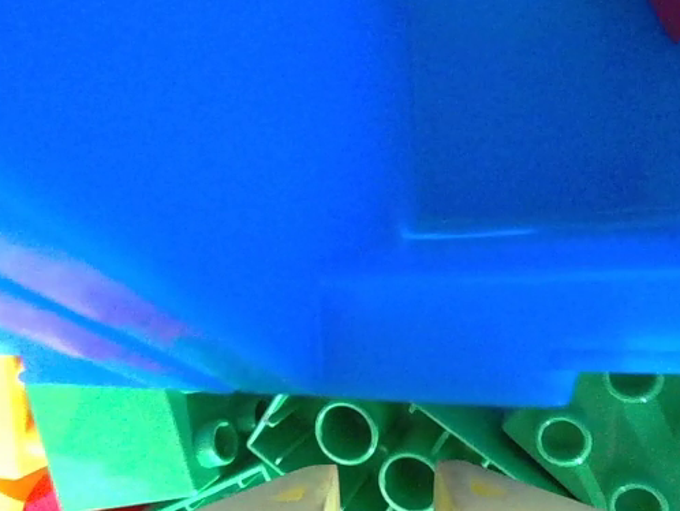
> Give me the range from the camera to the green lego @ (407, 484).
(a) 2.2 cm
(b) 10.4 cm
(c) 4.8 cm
(b) 10.4 cm
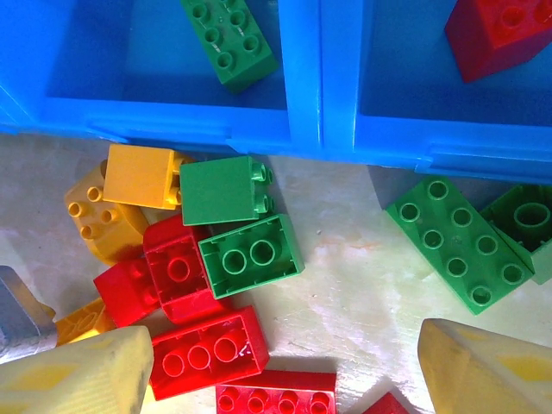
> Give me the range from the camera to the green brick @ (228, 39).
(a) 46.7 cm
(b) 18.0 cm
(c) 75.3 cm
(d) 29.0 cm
(b) 18.0 cm
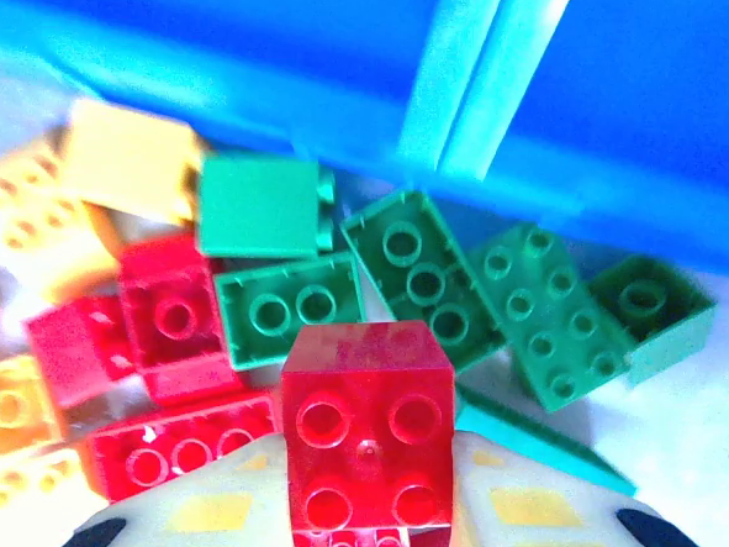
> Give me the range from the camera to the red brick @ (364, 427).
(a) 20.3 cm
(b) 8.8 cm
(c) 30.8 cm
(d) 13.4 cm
(b) 8.8 cm
